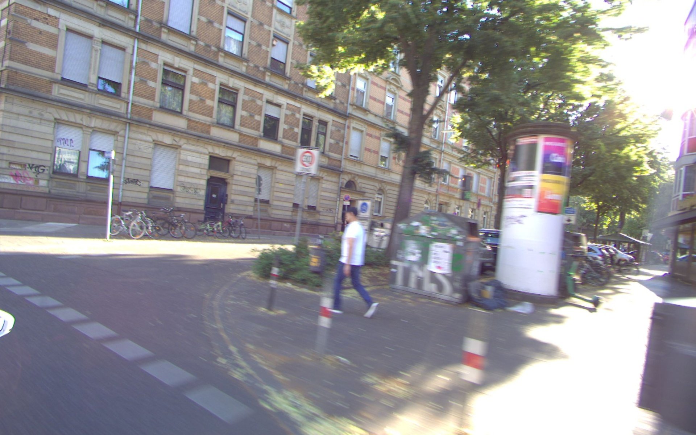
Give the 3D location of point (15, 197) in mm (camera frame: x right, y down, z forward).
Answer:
(-12891, -1118, 13778)

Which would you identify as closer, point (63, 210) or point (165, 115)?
point (63, 210)

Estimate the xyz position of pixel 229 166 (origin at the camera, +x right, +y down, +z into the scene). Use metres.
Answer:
(-6.73, -3.26, 20.02)

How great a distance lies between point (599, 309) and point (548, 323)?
3167mm

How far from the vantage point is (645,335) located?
6.33m

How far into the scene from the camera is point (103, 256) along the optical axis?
8.65 meters

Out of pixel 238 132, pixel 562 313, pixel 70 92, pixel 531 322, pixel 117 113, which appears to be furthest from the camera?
pixel 238 132

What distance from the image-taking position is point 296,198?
23.0 metres

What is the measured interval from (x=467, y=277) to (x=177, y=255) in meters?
7.77

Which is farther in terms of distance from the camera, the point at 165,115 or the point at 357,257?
the point at 165,115

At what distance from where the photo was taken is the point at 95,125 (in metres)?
15.3

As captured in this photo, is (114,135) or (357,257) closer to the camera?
(357,257)

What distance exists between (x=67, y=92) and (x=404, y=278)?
51.5 ft

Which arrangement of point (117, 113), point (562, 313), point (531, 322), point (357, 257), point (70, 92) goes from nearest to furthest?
point (357, 257), point (531, 322), point (562, 313), point (70, 92), point (117, 113)

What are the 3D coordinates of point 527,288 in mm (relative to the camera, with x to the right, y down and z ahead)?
(4163, 1379, 8355)

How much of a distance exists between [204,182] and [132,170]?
3.29m

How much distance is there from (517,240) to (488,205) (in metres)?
33.4

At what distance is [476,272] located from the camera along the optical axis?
7749mm

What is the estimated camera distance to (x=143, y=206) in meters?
16.7

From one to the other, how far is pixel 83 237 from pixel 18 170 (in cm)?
530

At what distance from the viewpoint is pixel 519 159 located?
865cm

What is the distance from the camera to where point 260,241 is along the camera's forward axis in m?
17.5

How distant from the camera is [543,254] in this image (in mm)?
8308
